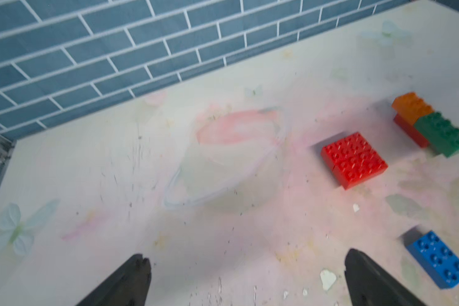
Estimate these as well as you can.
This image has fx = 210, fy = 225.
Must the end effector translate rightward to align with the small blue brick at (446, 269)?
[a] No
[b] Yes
b
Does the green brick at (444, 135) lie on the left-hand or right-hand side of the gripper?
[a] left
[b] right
b
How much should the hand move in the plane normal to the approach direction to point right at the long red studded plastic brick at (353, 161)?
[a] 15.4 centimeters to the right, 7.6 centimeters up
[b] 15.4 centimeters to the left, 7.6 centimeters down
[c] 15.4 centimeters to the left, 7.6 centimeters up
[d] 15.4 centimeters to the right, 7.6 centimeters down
d
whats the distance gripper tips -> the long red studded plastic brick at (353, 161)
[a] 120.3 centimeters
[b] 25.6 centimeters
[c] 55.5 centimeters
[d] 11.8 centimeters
b
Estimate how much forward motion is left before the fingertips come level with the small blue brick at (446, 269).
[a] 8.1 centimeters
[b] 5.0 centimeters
a
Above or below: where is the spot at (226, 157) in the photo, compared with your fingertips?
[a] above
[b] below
a
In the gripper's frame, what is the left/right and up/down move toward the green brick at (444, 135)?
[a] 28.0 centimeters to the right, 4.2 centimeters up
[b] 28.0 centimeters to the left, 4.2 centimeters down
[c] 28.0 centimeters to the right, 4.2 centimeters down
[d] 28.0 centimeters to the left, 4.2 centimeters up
c
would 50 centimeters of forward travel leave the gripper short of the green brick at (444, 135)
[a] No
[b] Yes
a
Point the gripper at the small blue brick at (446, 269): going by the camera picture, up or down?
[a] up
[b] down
b
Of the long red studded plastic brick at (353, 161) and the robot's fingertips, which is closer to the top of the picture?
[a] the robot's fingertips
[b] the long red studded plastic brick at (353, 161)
b
